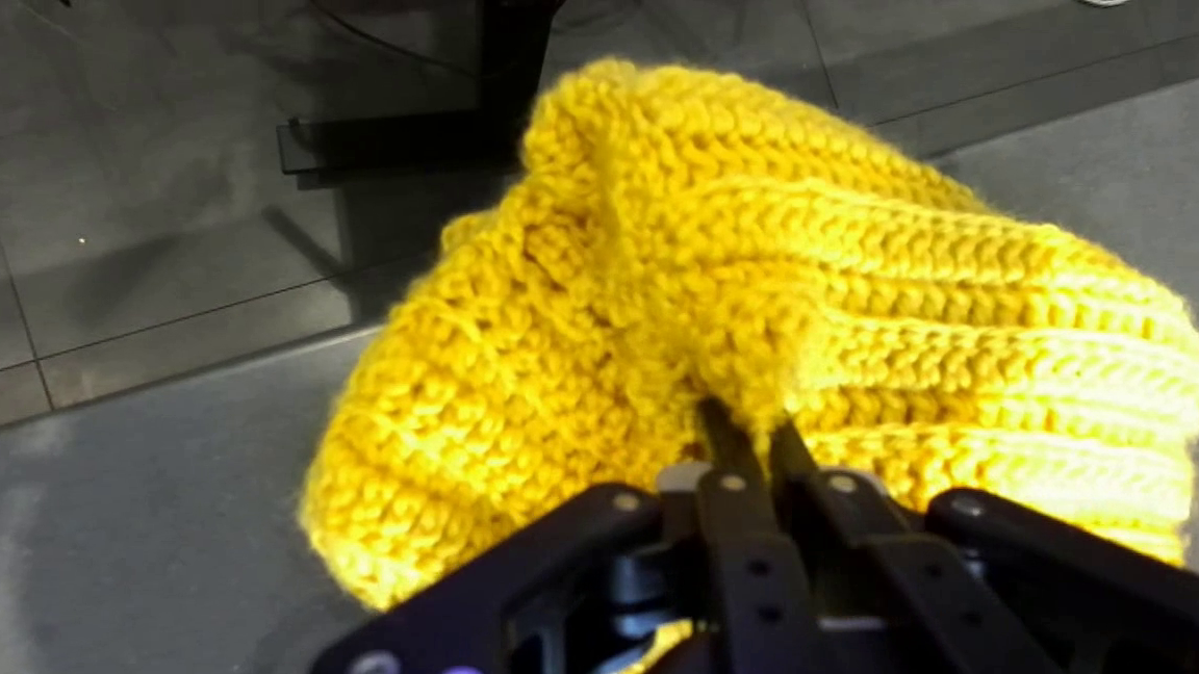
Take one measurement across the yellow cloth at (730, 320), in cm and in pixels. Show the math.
Physical size ≈ 19.6 cm
Edges: (373, 341), (1178, 295)
Apparent size = sqrt((1178 - 373)^2 + (341 - 295)^2) = 806 px
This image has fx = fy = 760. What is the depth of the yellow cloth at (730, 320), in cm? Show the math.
Depth = focal length * physical size / apparent size = 760 * 19.6 / 806 = 18.5 cm
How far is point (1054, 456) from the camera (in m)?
0.17
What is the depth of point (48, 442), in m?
0.18
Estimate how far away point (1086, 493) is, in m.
0.18
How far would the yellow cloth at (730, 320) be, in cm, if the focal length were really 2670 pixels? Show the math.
Depth = focal length * physical size / apparent size = 2670 * 19.6 / 806 = 64.9 cm
